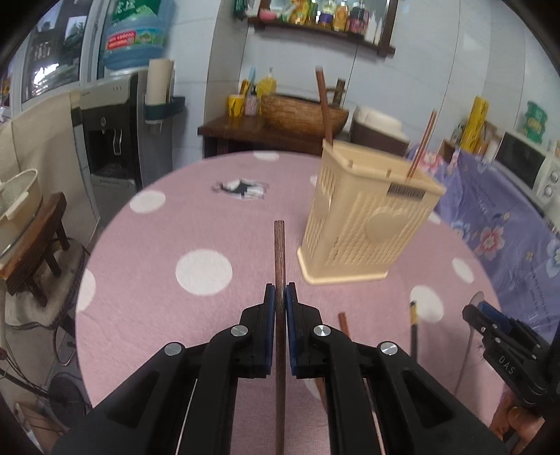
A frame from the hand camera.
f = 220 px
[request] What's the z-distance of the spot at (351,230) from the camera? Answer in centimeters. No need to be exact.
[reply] approximately 21 cm
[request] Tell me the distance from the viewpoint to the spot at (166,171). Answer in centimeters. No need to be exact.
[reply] approximately 87 cm
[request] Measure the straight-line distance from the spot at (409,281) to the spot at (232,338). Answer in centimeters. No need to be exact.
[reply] approximately 31 cm
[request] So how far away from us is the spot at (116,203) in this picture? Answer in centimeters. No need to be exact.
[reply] approximately 72 cm
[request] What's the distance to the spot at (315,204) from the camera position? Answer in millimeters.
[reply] approximately 235 mm
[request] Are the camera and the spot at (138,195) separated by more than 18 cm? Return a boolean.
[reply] true
